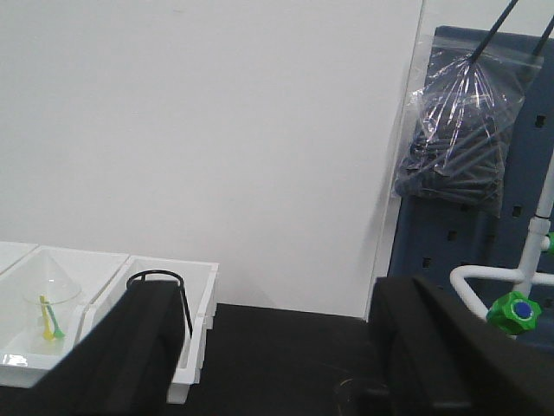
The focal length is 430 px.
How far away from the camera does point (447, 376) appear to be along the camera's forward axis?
0.259 feet

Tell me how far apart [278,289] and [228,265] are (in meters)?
0.108

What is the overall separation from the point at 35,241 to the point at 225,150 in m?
0.406

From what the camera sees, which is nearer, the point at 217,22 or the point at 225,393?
the point at 225,393

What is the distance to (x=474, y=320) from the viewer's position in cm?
8.9

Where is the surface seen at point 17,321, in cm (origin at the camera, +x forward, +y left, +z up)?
(66.9, 40.0, -19.1)

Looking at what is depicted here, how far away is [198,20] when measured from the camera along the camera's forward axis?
713mm

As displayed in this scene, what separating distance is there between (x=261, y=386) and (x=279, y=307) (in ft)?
0.742

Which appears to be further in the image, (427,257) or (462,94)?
(427,257)

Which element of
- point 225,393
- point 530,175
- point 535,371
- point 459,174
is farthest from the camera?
point 530,175

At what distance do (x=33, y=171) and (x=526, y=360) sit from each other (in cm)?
86.6

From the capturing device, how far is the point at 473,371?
78 millimetres

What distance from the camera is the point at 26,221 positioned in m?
0.815

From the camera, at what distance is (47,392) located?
0.237 ft

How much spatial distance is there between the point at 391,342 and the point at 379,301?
12mm

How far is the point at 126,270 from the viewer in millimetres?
706

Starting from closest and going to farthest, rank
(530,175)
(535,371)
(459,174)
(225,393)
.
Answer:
(535,371), (225,393), (459,174), (530,175)

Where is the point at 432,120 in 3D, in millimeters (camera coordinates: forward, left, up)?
(691, -247, 123)

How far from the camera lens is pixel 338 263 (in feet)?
2.718

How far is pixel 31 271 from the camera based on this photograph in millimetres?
711

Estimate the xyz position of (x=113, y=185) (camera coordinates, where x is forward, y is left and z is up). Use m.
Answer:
(0.793, 0.301, 0.021)

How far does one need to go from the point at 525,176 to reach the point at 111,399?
816 mm

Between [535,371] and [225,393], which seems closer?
[535,371]
